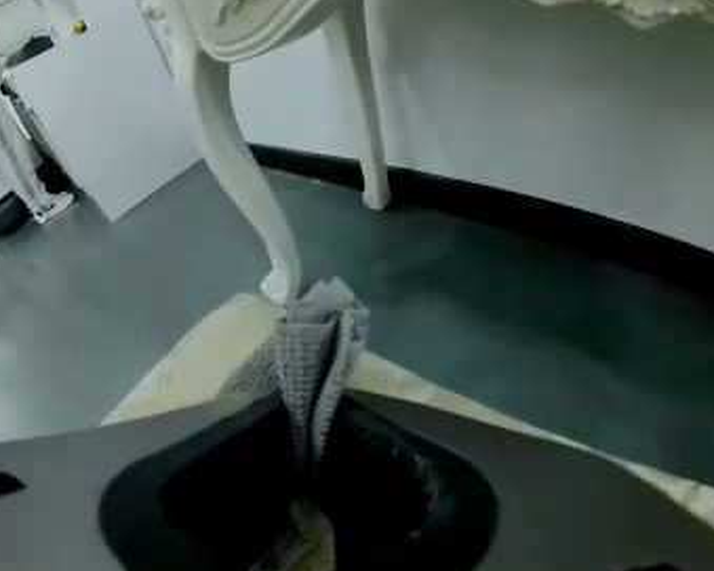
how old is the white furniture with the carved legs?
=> I can't tell its age from a photo.
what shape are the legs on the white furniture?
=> They're curved, tapering down to small feet.
Report the depth value at the spot at pixel <203, 281>.
=> Depth: 0.856 m.
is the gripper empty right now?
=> No, it's holding a cloth.
Of the grey cloth at <321, 331> and the spot at pixel <222, 55>, which sits deeper in the scene?
=> The farther one is the spot at pixel <222, 55>.
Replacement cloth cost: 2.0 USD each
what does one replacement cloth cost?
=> A replacement cloth costs 2.0 USD.
Estimate the distance between the camera and the spot at pixel <498, 154>.
=> I'd estimate 0.609 m.
What depth does the camera see the spot at pixel <81, 197> at?
=> Somewhere near 1.420 m.
